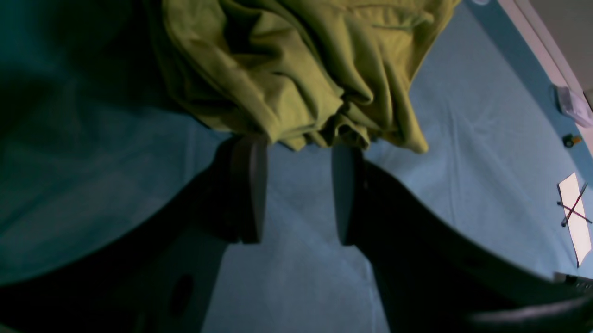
Please verify whether the lens is less than 0.2m from the spot at pixel <559, 183>. Return a boolean. -> false
Is the spot at pixel <95, 31> nearer to the point the photo was taken from than the spot at pixel <449, 185>? Return a boolean. -> true
Is it the spot at pixel <473, 98> or the spot at pixel <267, 97> that's farther from the camera? -> Probably the spot at pixel <473, 98>.
